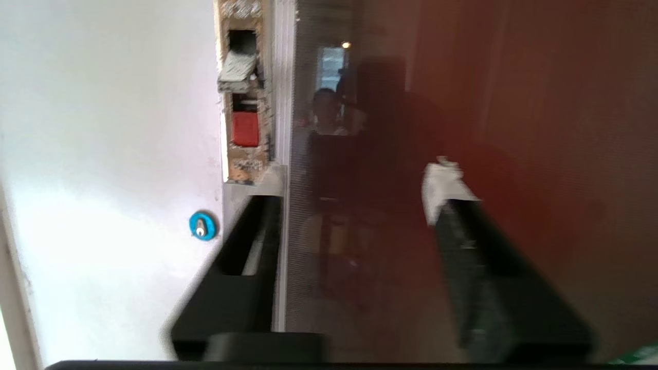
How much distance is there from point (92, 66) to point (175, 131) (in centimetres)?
17.4

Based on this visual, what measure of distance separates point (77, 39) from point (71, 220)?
0.323 m

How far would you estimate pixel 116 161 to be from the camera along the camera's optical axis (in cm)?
55.6

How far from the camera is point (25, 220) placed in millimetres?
648

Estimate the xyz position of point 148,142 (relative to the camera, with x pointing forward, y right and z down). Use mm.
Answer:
(530, -293, -71)

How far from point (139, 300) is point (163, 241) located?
0.145m

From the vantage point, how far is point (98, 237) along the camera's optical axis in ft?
1.997

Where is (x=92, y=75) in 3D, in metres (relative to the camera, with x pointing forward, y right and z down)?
(0.525, -0.380, -0.179)

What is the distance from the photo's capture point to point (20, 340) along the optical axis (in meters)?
0.739

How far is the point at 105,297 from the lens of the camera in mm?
640

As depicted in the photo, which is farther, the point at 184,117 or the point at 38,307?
the point at 38,307

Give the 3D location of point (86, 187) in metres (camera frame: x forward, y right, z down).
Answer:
(0.588, -0.437, 0.002)

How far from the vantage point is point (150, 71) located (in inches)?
19.56

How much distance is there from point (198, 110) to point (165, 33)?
0.116 m

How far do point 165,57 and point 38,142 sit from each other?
0.322 meters

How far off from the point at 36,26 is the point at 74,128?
0.543ft

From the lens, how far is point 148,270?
0.595 m

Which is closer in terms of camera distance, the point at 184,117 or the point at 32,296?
the point at 184,117

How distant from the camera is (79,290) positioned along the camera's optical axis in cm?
65.4

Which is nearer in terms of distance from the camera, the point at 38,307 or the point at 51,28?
the point at 51,28

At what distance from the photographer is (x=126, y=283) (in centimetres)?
61.7
